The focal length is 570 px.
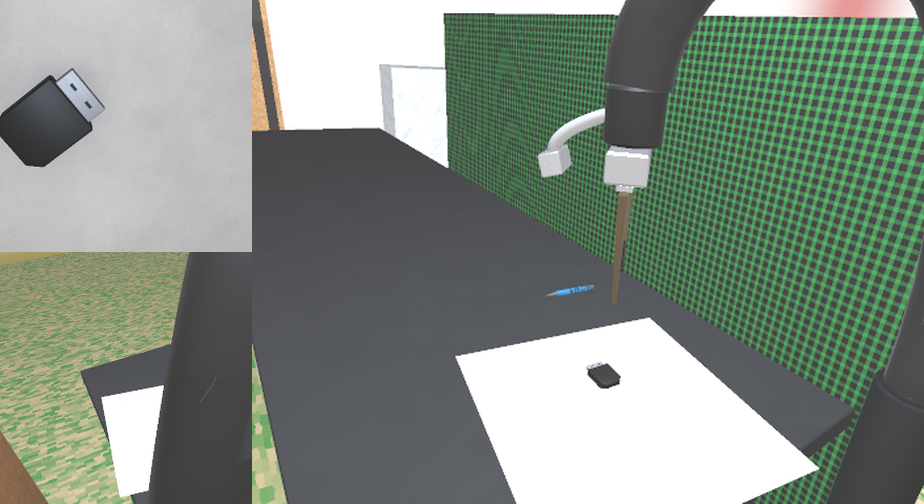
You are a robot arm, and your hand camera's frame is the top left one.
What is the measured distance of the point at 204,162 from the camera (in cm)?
26.2

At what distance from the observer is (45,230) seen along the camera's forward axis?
26.6 centimetres

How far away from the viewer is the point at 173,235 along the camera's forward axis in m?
0.271

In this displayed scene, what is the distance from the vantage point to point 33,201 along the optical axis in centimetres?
26.1

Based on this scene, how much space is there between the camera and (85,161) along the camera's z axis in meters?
0.257
